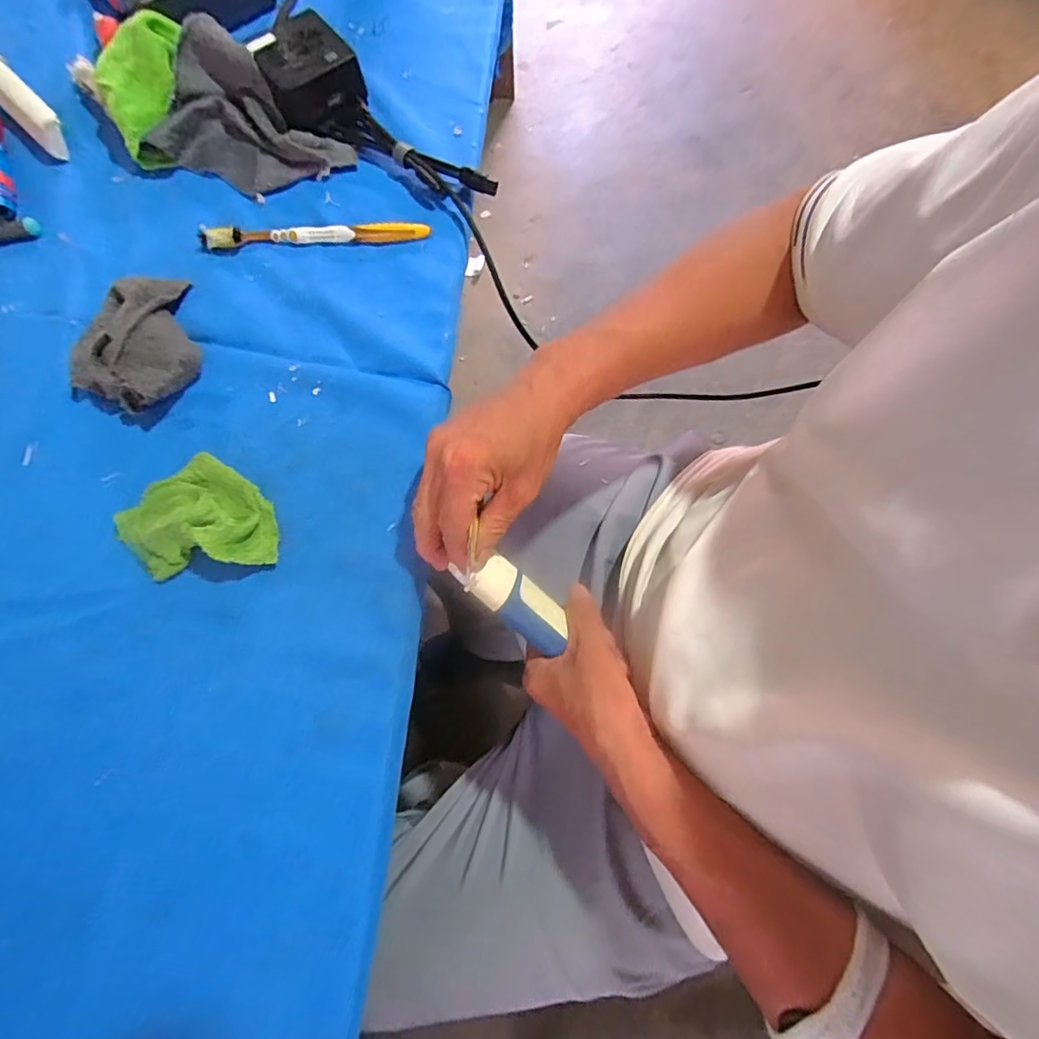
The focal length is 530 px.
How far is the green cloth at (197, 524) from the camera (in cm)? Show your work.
Edges: (114, 518), (277, 518)
True span parallel to the image plane ≈ 11.4 cm
Apparent span = 277 − 114 = 163 px
Distance = focal length × true span / apparent span = 530 × 11.4 / 163 = 37.1 cm
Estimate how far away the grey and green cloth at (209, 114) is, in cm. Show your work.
Edges: (124, 20), (295, 184)
True span parallel to the image plane ≈ 20.4 cm
Apparent span = √((295 − 124)² + (184 − 20)²) = 237 px
Distance = focal length × true span / apparent span = 530 × 20.4 / 237 = 45.6 cm
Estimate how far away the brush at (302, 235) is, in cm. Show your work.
Edges: (199, 238), (431, 233)
True span parallel to the image plane ≈ 19.3 cm
Apparent span = √((431 − 199)² + (238 − 233)²) = 232 px
Distance = focal length × true span / apparent span = 530 × 19.3 / 232 = 44.1 cm
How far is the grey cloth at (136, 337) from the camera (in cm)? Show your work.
Edges: (136, 276), (136, 414)
True span parallel to the image plane ≈ 10.5 cm
Apparent span = 414 − 276 = 138 px
Distance = focal length × true span / apparent span = 530 × 10.5 / 138 = 40.3 cm
